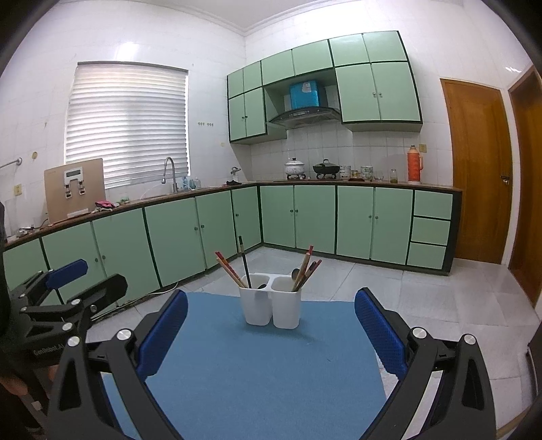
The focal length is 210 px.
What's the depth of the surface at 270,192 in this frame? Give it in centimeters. 233.7
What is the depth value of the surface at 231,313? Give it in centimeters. 56.1
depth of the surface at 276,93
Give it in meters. 2.304
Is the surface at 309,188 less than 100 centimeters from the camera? no
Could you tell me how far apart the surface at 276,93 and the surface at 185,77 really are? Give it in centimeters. 119.5
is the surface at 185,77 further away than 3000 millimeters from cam no
